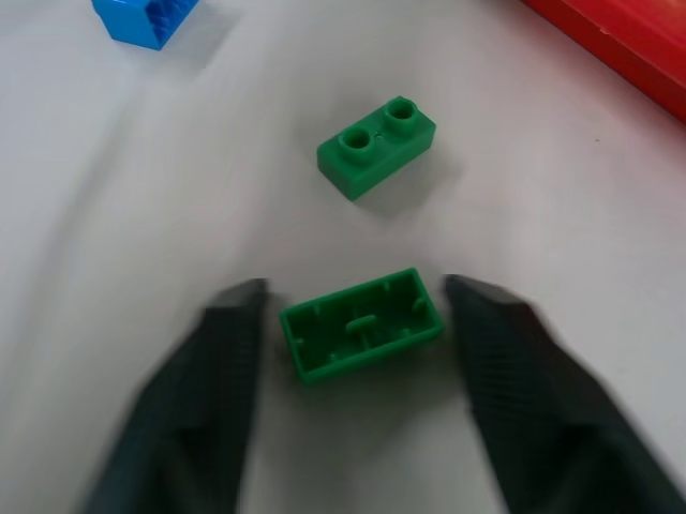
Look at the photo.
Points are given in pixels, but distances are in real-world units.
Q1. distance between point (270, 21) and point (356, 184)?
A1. Around 81mm

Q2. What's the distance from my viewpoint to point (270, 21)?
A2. Around 151mm

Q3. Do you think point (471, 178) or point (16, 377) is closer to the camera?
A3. Point (16, 377)

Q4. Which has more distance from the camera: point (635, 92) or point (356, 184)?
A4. Point (635, 92)

